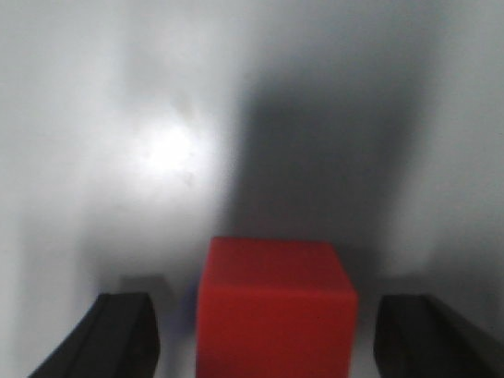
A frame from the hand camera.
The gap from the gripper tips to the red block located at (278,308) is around 2.2 centimetres.
